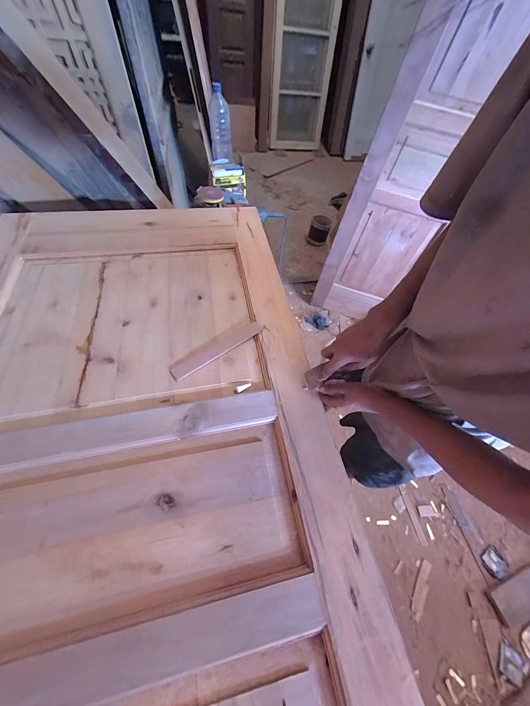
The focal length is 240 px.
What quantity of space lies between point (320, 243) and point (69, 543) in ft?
8.120

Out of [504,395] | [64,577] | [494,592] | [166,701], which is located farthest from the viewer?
[494,592]

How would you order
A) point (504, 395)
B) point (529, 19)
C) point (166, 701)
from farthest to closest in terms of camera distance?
point (529, 19) > point (166, 701) > point (504, 395)

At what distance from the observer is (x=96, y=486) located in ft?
1.366

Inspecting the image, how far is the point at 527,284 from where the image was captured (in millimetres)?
202

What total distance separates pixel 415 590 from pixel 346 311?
1.505 m

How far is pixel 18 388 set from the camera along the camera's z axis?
1.647 feet

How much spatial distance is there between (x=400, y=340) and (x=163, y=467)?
49.0 centimetres

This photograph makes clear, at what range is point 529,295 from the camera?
0.657 feet

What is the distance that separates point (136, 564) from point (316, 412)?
0.396m

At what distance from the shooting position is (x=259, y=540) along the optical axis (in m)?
0.398

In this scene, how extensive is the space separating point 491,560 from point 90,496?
1623 millimetres

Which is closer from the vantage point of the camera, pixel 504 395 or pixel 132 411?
pixel 504 395

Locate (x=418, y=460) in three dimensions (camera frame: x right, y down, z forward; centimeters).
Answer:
(28.0, 19.7, 44.4)

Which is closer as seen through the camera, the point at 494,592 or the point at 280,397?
the point at 280,397

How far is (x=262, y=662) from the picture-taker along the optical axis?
329 mm

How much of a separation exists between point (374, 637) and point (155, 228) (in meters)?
1.060

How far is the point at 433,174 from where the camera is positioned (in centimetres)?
115.9

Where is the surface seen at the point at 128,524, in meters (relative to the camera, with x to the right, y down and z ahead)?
(-0.221, 0.279, 0.395)

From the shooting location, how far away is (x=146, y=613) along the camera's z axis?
1.130 feet

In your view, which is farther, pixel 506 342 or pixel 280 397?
pixel 280 397

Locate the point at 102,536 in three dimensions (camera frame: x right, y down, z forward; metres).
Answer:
(-0.258, 0.290, 0.385)

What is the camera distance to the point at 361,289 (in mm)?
1662
